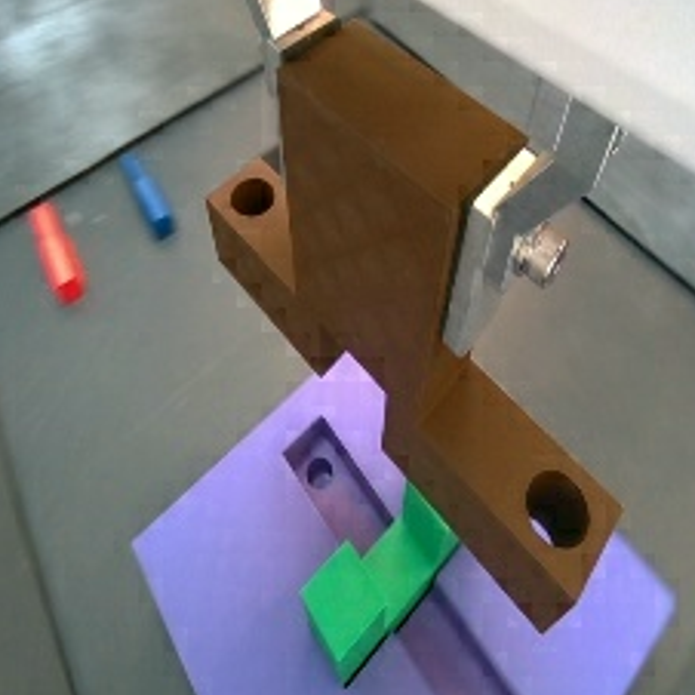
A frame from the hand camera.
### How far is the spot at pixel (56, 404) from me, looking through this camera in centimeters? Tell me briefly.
41 cm, roughly.

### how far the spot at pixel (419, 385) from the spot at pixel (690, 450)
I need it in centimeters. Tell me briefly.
Around 32 cm, point to point.

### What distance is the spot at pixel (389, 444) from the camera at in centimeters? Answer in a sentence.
It's about 20 cm away.

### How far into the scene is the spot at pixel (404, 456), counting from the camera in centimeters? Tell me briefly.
Estimated at 19 cm.

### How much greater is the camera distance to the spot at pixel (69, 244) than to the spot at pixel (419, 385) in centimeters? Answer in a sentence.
It's 33 cm deeper.

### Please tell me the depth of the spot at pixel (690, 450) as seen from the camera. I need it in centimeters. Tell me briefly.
Estimated at 37 cm.

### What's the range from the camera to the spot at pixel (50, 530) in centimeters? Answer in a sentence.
It's roughly 36 cm from the lens.

